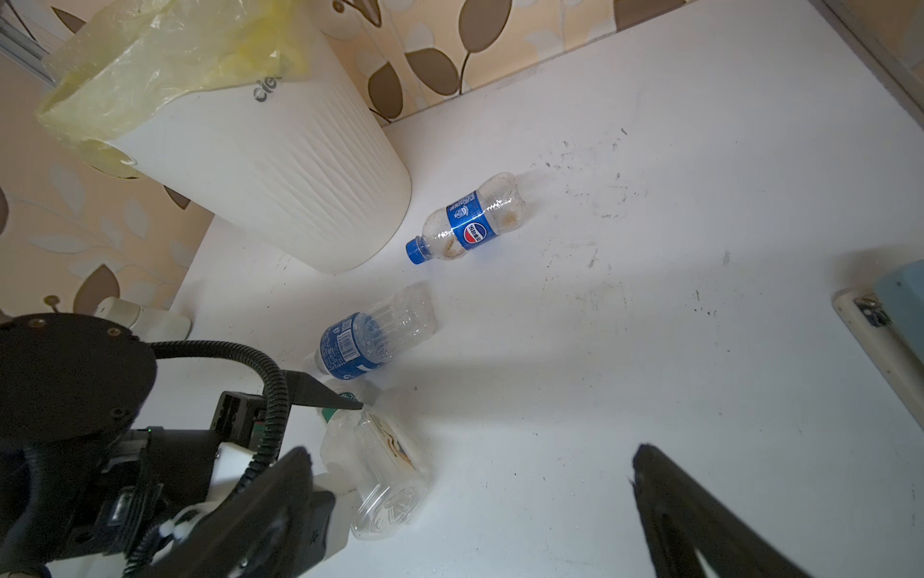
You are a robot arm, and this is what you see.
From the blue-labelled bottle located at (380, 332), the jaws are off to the right as seen in the photo.
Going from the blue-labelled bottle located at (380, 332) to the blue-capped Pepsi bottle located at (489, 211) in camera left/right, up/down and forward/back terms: 0.117 metres right, 0.125 metres up and 0.020 metres forward.
